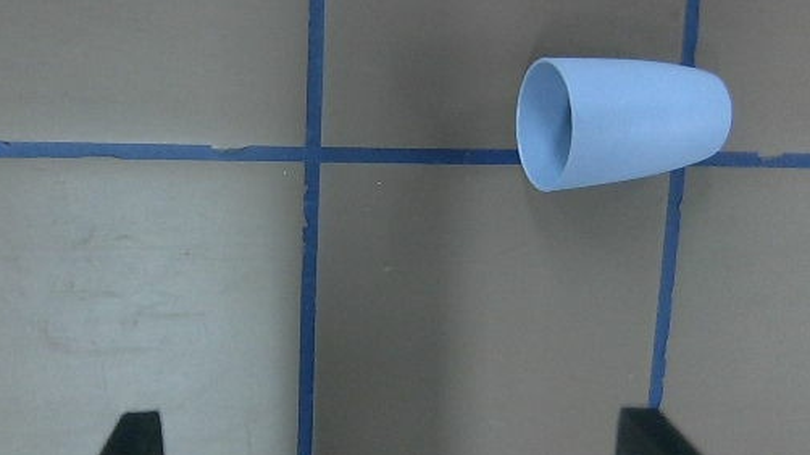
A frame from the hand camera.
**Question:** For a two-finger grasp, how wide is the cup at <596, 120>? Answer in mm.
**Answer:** Roughly 69 mm.

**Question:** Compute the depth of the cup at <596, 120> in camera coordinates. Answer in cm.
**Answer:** Roughly 41.6 cm.

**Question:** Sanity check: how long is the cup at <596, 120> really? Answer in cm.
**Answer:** Roughly 12.2 cm.

